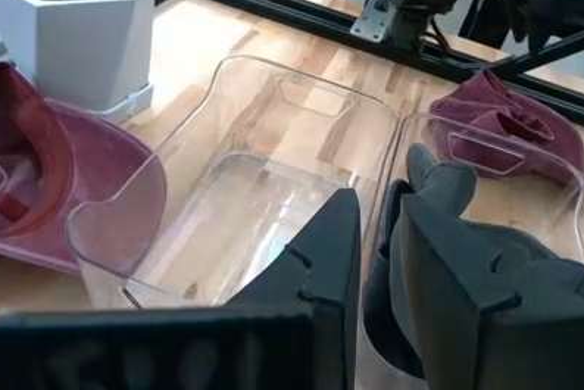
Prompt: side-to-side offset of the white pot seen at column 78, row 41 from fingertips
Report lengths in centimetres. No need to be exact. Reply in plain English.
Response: It's 24 cm left.

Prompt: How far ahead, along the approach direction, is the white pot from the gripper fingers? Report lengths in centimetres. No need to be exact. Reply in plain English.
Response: Around 32 cm forward.

